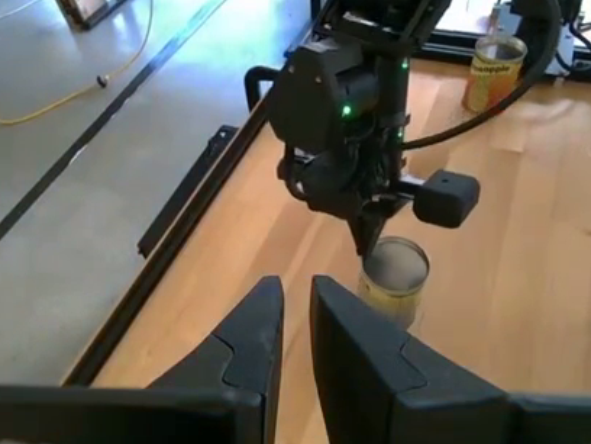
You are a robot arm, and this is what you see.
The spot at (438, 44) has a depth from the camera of 853 mm.
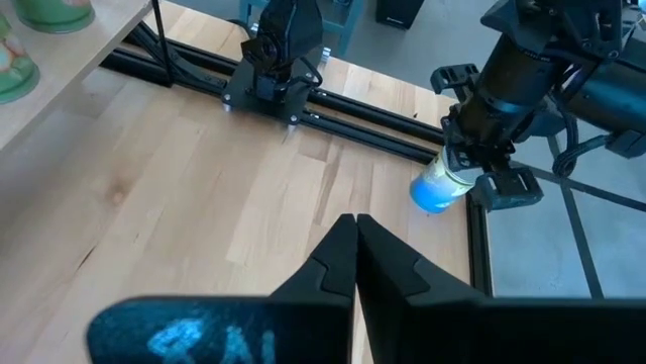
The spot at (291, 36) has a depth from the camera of 409 mm.
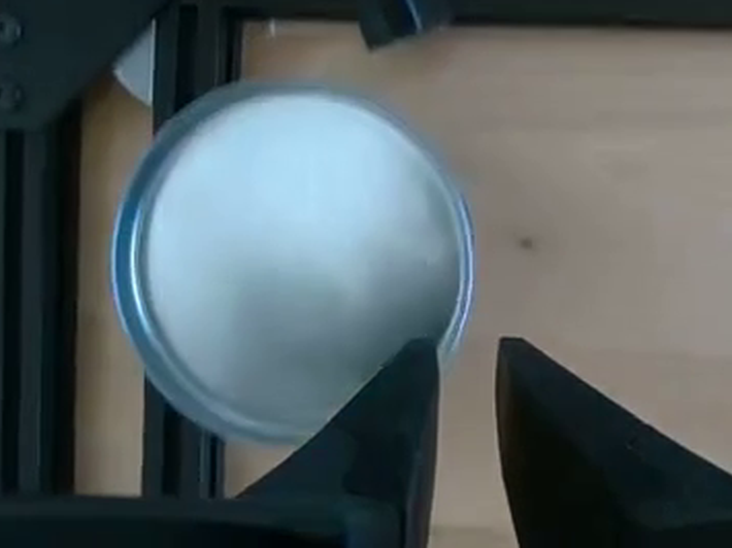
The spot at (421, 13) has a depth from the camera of 182 mm.
